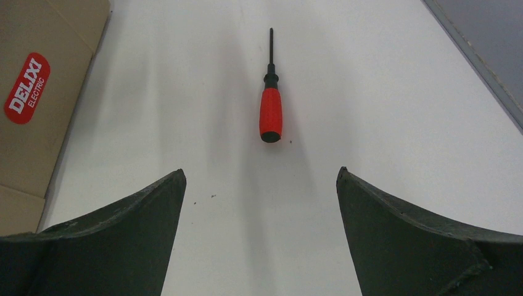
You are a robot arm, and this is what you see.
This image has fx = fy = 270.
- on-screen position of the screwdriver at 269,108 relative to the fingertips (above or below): above
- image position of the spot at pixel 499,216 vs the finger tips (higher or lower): lower
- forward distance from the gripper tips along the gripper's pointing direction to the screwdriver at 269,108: 10.9cm
